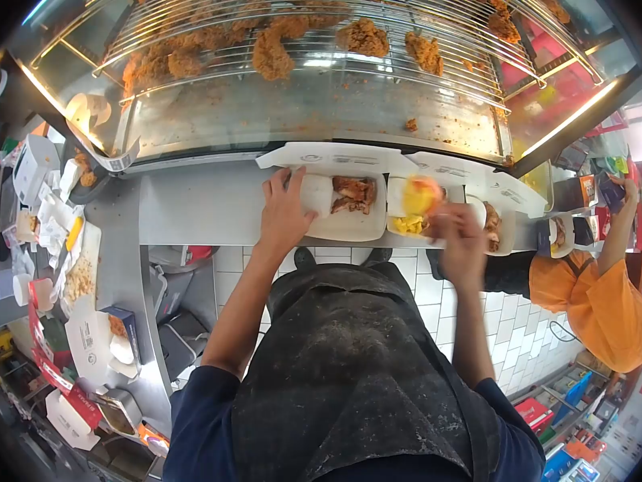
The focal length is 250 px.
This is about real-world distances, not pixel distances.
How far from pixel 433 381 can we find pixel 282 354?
0.173 meters

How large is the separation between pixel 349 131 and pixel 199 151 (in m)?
0.264

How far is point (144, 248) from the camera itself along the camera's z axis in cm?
52.7

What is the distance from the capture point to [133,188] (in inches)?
19.33

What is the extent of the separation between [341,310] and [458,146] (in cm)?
37.3

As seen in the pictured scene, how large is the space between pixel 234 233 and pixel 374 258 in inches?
35.03

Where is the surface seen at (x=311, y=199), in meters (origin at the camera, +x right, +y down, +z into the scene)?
(-0.018, -0.079, 0.471)

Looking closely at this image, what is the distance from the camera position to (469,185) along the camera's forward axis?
529mm

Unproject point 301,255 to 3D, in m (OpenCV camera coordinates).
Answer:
(-0.102, 0.073, 1.288)

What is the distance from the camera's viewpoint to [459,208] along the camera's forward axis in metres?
0.303

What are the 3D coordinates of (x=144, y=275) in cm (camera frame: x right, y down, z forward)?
(-46.4, 8.6, 52.4)

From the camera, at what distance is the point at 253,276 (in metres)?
0.386

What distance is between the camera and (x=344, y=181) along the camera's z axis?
0.501 meters

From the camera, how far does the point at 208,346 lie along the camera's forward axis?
34.7cm

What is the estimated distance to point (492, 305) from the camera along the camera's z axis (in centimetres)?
137.7

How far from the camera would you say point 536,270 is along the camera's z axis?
24.48 inches
